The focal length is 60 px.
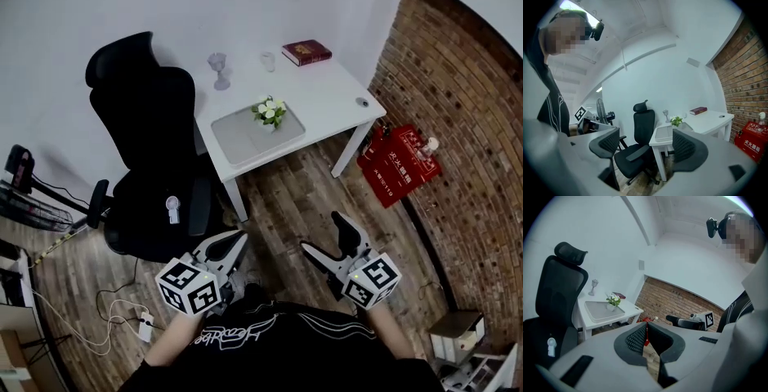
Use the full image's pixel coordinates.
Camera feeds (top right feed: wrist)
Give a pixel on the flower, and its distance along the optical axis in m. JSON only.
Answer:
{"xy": [677, 121], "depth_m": 0.403}

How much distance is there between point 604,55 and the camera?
158.3cm

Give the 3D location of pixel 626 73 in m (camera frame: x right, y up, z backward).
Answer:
(-0.446, 0.579, -1.231)

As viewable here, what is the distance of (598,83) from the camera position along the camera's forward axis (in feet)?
5.075

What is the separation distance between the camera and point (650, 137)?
2.162ft

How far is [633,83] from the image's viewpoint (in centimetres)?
114.3

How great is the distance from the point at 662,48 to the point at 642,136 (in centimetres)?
169.1

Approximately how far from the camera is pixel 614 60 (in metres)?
1.356

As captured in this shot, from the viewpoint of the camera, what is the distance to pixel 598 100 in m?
0.867

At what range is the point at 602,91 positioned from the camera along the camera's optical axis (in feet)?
4.909

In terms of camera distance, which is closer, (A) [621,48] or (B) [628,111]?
(B) [628,111]

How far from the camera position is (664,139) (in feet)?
1.174

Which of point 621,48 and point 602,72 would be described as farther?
point 602,72

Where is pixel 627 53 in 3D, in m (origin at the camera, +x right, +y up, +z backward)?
(-0.452, 1.153, -1.209)

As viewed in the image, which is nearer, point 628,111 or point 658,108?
point 658,108

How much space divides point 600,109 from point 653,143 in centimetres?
99.4

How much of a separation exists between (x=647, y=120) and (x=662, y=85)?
2.021 ft

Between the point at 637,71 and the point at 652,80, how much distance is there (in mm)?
389
